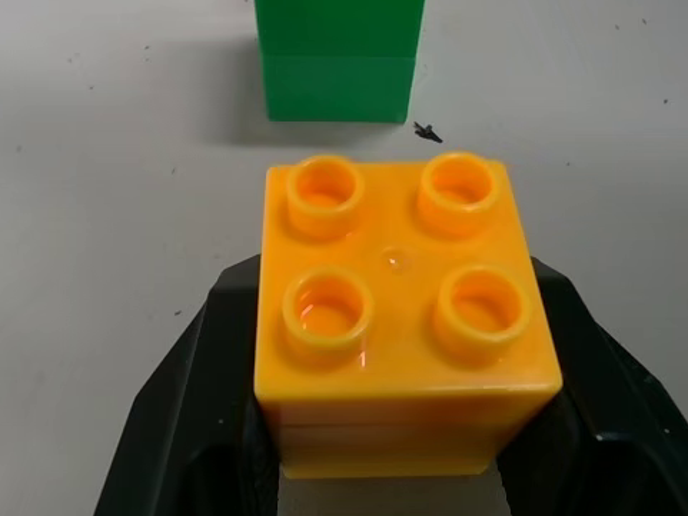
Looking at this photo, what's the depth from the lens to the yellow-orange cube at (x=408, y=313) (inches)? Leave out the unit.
2.6

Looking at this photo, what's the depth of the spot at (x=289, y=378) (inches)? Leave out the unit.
2.4

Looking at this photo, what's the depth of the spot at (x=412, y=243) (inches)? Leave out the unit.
2.8

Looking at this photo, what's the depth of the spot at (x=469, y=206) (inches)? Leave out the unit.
2.8

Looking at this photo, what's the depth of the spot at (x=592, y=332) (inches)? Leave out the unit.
2.9

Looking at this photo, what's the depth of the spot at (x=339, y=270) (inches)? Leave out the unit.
2.5

